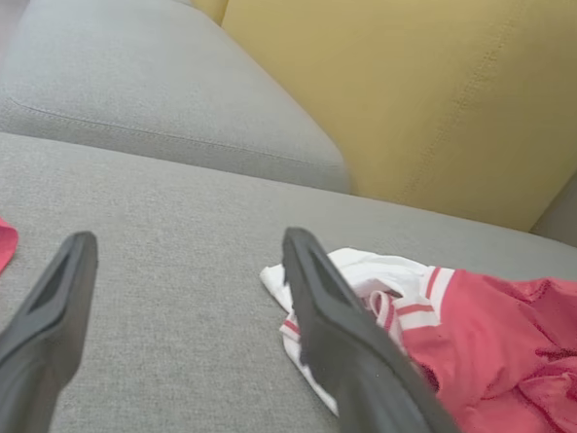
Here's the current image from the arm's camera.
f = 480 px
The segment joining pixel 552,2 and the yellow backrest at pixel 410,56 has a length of 18.6 centimeters.
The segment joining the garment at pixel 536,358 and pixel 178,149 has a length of 45.2 centimeters.
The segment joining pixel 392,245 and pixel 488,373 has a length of 17.2 centimeters.
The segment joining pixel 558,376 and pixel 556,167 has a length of 59.1 centimeters.
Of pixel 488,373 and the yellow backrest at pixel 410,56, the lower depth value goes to pixel 488,373.
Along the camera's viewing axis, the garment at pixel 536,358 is 33.6 centimeters out.
